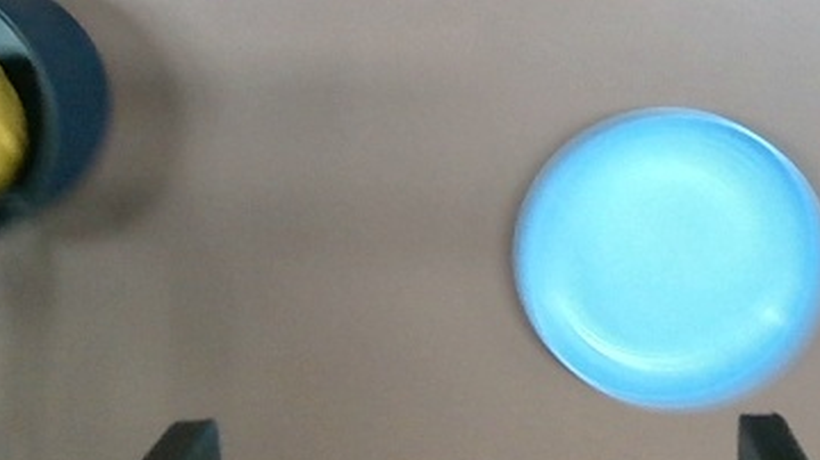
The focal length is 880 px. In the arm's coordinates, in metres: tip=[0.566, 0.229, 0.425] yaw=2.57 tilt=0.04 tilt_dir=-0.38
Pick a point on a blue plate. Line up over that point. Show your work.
Blue plate: pixel (673, 249)
Spot straight below the gripper: (541, 121)
Gap right in the picture: about 0.086 m
Gap up in the picture: about -0.086 m
Picture right, in the arm's axes = (cos(yaw), sin(yaw)) = (cos(2.57), sin(2.57)) = (-0.841, 0.541)
Picture up, in the arm's axes = (-sin(yaw), cos(yaw)) = (-0.541, -0.841)
Move = gap right * picture right + gap up * picture up = 0.086 * (-0.841, 0.541) + (-0.086) * (-0.541, -0.841) = (-0.026, 0.119) m
Target = tip + move = (0.566, 0.229) + (-0.026, 0.119) = (0.540, 0.348) m
Length of the move = sqrt((-0.026)^2 + 0.119^2) = 0.122 m
Lined up before the move (within 0.02 m)? 0.122 >= 0.02, so no
